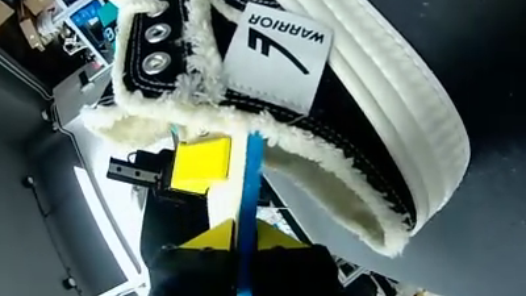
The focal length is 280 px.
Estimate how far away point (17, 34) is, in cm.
247.6
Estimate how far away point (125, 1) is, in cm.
13.7
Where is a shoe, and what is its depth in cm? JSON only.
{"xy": [376, 146], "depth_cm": 8.9}
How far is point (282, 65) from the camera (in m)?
0.095
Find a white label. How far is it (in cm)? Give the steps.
Location: (275, 61)
Edge pixels: (232, 41), (321, 71)
Apparent size = √((321 - 232)² + (71 - 41)²) = 94 px
True size ≈ 3.5 cm
Depth = focal length × true size / apparent size = 280 × 3.5 / 94 = 10.4 cm
